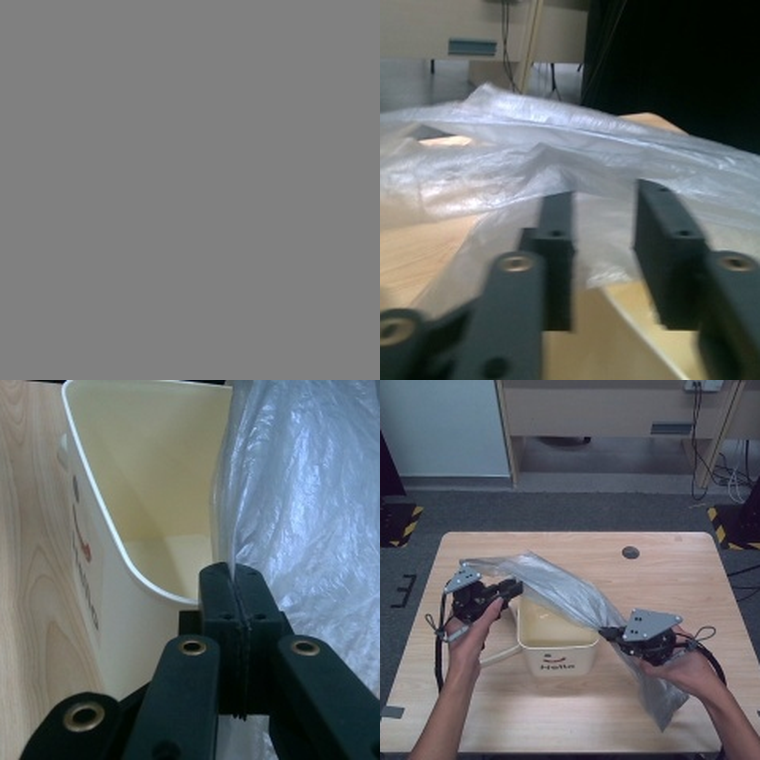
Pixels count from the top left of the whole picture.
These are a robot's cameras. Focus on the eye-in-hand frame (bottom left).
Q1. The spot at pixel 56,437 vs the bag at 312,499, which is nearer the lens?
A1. The bag at 312,499

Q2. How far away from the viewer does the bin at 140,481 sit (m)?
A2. 0.261 m

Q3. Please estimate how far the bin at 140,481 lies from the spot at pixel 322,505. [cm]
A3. 14.5 cm

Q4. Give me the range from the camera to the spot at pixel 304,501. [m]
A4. 0.161 m

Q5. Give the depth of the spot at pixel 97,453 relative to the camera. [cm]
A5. 22.5 cm

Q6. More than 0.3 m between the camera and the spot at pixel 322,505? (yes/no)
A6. No

